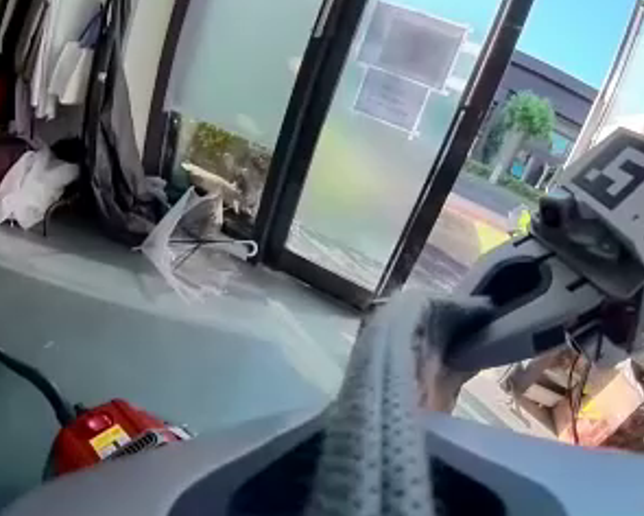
Give me the range from the camera to the point at (594, 289).
0.16 metres.
hey which is further back, the point at (424, 221) or the point at (236, 243)
The point at (236, 243).
Please report the distance between the lens and the point at (101, 283).
1.44 metres.
Give the depth of the point at (332, 134) relative to the camera.
1.64 metres.
distance from camera to the point at (101, 232)?
1.76 metres.
At what distance from the camera does the point at (359, 245) appear?
1.78 metres.
Any idea how far the point at (101, 283) is from the point at (594, 289)?
1.77 metres.
how far apart the point at (236, 243) and the point at (332, 134)
0.88 metres.
